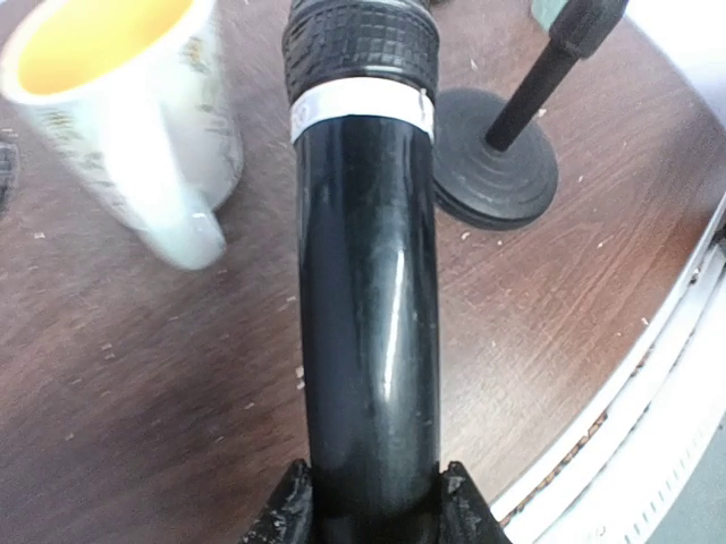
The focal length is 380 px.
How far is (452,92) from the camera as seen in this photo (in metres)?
0.239

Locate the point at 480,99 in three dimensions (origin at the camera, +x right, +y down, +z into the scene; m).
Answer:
(0.075, -0.129, 0.239)

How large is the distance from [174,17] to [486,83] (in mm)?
232

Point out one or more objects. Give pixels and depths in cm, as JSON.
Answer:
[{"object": "yellow-lined mug", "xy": [137, 149], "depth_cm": 9.6}, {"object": "black microphone", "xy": [369, 319], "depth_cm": 7.7}]

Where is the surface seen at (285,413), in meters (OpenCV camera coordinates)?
(-0.044, 0.066, 0.182)

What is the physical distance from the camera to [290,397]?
185 mm

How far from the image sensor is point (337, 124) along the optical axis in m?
0.079

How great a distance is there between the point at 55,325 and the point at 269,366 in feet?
0.443

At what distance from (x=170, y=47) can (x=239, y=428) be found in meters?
0.170

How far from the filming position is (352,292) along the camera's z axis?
0.254ft

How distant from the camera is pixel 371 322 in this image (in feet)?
0.253

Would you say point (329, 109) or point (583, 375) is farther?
point (583, 375)

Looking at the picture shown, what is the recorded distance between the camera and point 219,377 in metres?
0.181

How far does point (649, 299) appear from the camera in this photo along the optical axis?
0.797ft

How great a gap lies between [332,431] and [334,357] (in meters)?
0.016

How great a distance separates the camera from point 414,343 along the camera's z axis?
0.260 feet

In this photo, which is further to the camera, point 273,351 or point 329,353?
point 273,351

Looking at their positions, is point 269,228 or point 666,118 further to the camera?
point 666,118
